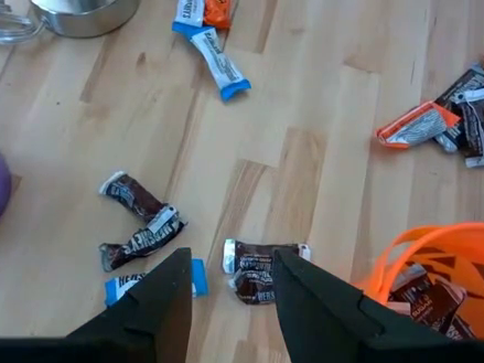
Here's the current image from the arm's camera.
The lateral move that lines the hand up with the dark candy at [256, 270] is 0.037 m to the right.
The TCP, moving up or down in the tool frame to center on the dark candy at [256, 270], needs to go 0.109 m down.
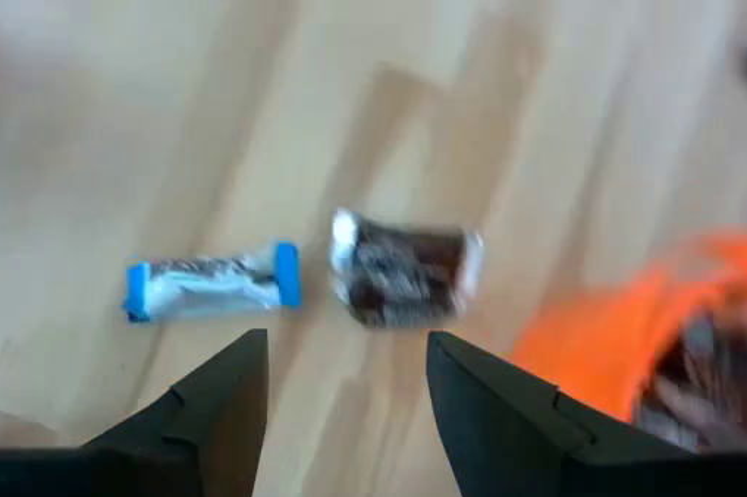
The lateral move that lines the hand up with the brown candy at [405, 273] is 0.040 m to the right.
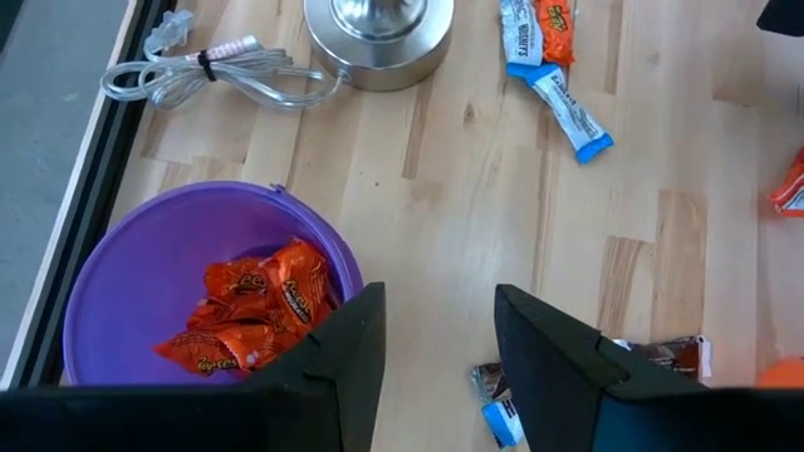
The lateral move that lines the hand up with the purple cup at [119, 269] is 0.169 m to the left.
